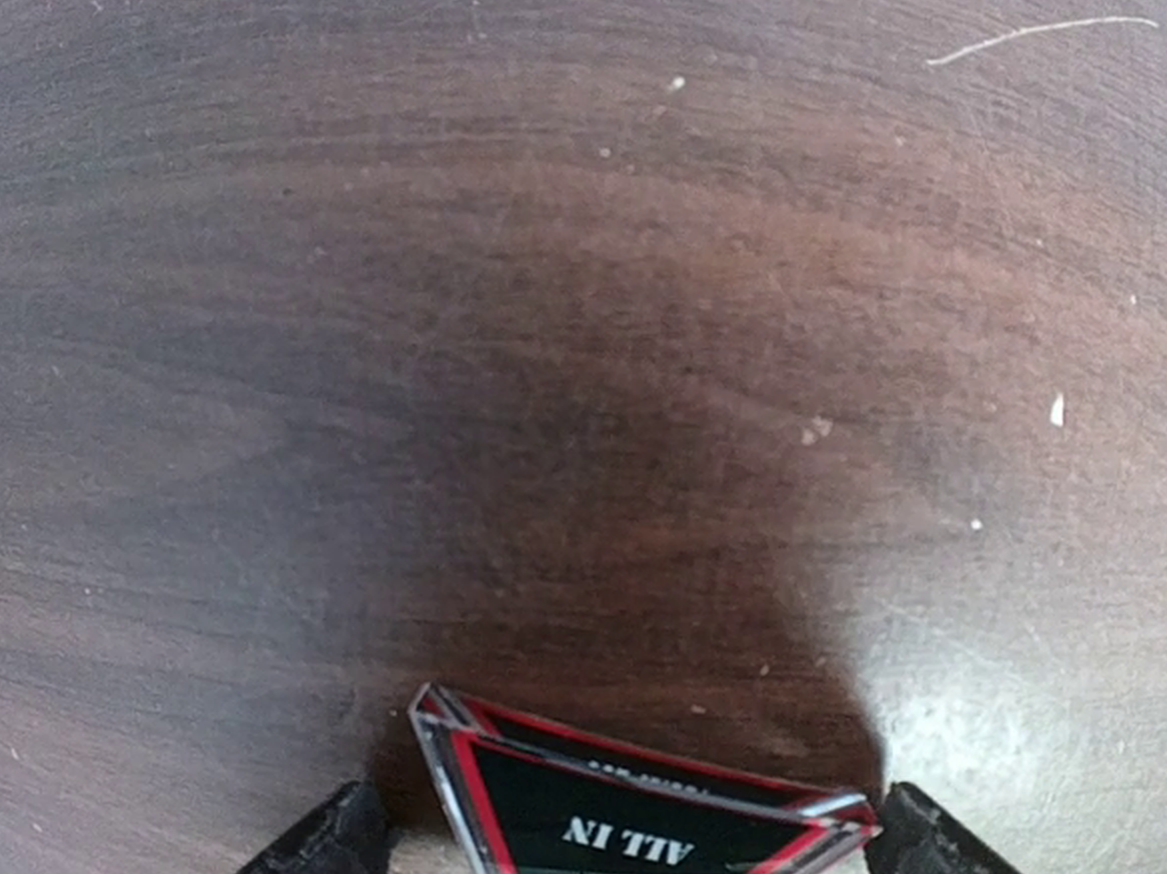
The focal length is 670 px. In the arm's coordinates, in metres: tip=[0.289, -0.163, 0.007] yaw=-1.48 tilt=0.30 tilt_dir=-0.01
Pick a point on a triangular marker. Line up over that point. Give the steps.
Triangular marker: at (585, 849)
Where the gripper would land: (628, 826)
Offset right in the image ~ -0.007 m
Offset up in the image ~ 0.005 m (as if seen from straight overhead; perspective puts the point's pixel below the landing spot)
Image right, in the arm's axes = (cos(yaw), sin(yaw)) = (cos(-1.48), sin(-1.48)) = (0.091, -0.996)
Image up, in the arm's axes = (-sin(yaw), cos(yaw)) = (0.996, 0.091)
Move = offset right * image right + offset up * image up = -0.007 * (0.091, -0.996) + 0.005 * (0.996, 0.091) = (0.004, 0.007) m
Goal = tip + move = (0.289, -0.163) + (0.004, 0.007) = (0.293, -0.156) m
Distance to move = sqrt(0.004**2 + 0.007**2) = 0.008 m
Lined up before the move (within 0.02 m)? 0.008 < 0.02, so yes
